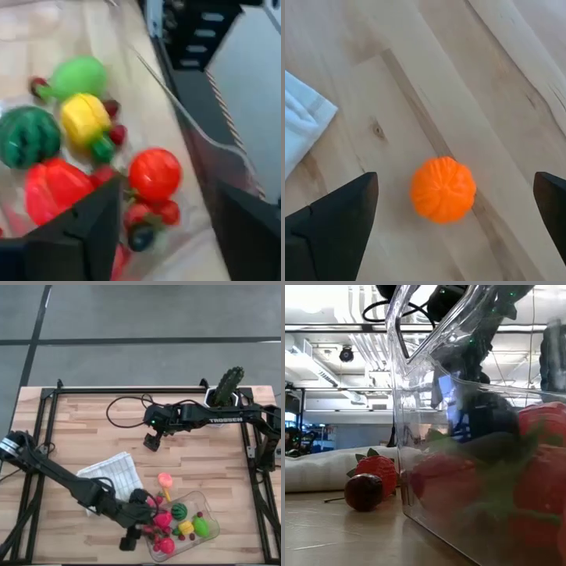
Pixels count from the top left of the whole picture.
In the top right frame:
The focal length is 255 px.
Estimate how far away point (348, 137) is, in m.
0.229
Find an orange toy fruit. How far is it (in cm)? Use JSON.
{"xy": [442, 190], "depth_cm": 18.5}
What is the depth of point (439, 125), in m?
0.232
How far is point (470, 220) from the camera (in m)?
0.218
